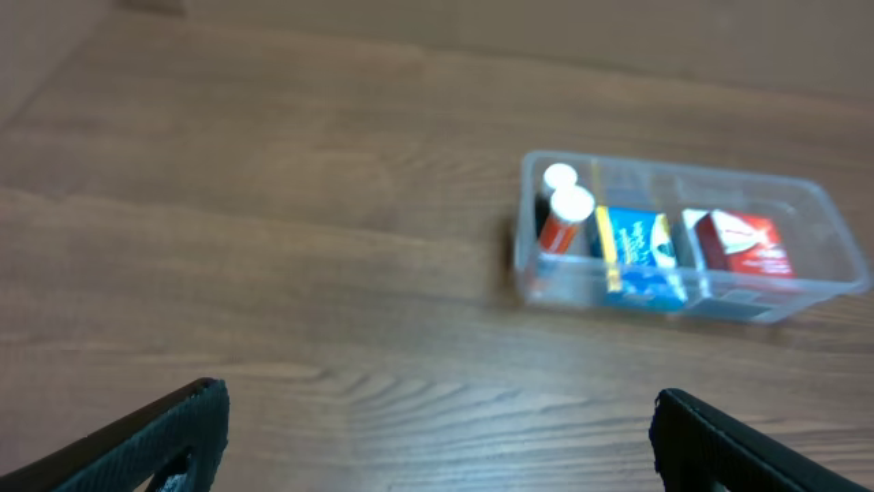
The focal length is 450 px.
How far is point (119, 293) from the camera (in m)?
0.44
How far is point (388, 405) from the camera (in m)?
0.40
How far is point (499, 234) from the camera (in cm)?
51.8
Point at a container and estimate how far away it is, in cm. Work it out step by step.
Position in the image: (630, 183)
Endpoints: (687, 315), (702, 168)
Size in pixels = √((702 − 687)² + (315 − 168)²) = 148 px
Real size ≈ 15.4 cm
Depth = focal length × real size / size in pixels = 450 × 15.4 / 148 = 46.8 cm
